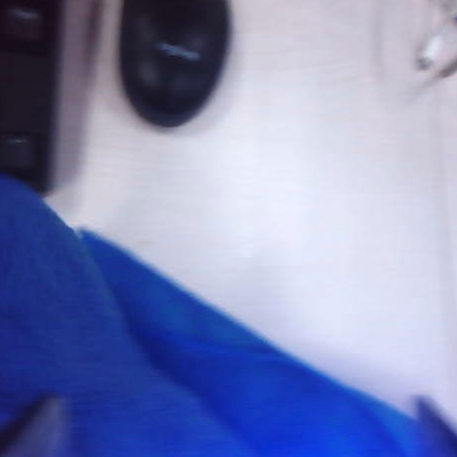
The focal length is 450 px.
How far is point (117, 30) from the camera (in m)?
0.236
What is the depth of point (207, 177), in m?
0.269
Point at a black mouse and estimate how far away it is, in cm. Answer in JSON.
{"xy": [175, 28], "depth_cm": 23.8}
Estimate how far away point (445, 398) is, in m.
0.328
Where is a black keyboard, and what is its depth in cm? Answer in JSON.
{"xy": [4, 18], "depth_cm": 19.7}
